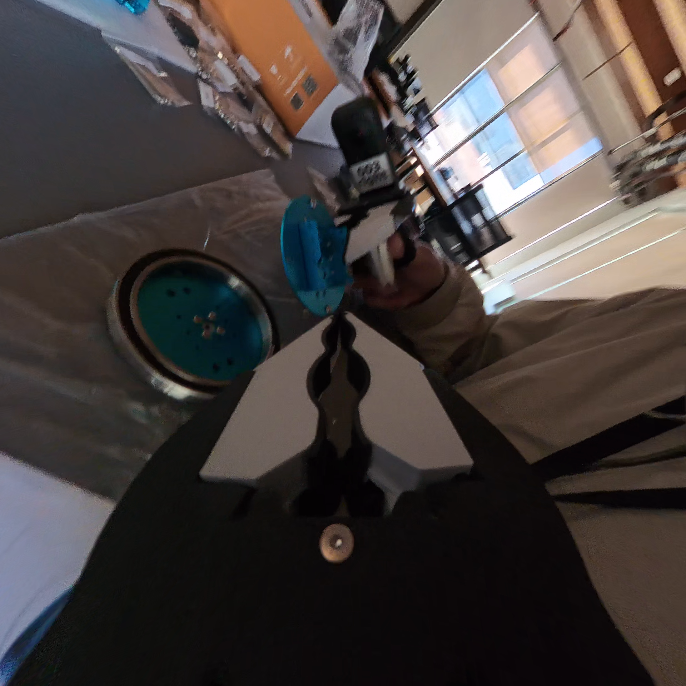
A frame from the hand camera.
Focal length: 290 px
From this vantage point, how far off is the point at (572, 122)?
4.58 m

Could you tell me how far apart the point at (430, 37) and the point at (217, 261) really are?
7.13 m

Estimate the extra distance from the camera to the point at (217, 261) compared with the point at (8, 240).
0.06 m

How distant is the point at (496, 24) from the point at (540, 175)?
2.37 m

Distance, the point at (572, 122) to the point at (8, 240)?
6.81 m

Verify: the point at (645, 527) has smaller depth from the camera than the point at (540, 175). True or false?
true

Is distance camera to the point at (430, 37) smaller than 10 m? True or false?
true

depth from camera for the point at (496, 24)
4.51 m

